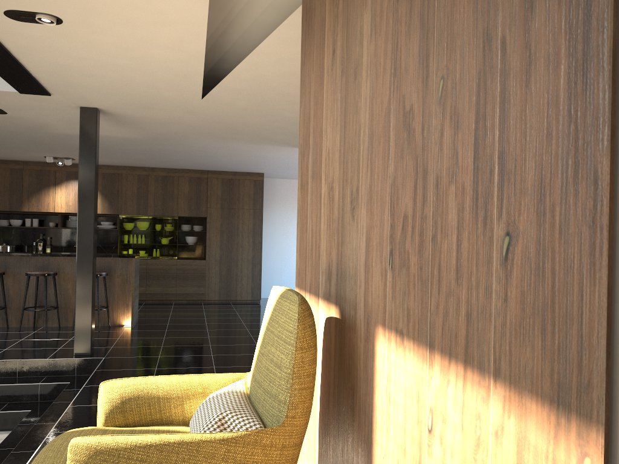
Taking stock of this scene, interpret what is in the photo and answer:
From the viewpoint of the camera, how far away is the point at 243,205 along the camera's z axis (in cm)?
1104

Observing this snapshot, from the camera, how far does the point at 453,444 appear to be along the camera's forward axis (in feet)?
4.01

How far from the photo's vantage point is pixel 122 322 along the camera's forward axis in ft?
25.6

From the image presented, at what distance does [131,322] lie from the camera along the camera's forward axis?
7665 millimetres

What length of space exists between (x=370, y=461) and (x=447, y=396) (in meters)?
0.64

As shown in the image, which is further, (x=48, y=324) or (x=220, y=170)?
(x=220, y=170)

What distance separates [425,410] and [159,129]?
6.27 metres

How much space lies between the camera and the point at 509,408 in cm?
101

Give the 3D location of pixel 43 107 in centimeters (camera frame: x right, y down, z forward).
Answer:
(-292, -145, 587)

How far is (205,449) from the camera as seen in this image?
5.50ft

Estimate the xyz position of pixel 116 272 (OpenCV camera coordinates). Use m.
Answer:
(-2.79, 0.48, 7.77)

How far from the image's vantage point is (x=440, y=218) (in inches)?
51.6

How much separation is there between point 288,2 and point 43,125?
4.44m

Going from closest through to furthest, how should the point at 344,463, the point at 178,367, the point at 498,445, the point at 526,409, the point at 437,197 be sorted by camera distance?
the point at 526,409, the point at 498,445, the point at 437,197, the point at 344,463, the point at 178,367

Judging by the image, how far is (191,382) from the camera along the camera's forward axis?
7.82 ft

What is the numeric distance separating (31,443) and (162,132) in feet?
14.4

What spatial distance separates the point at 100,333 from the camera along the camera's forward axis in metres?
7.12

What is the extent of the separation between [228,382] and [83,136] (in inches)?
171

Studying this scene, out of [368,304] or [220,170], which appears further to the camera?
[220,170]

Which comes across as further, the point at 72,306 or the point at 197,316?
the point at 197,316

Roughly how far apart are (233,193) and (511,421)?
33.7 feet

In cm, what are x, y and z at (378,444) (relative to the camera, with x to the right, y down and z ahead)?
(22, 65, 170)

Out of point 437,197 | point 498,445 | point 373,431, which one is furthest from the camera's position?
point 373,431
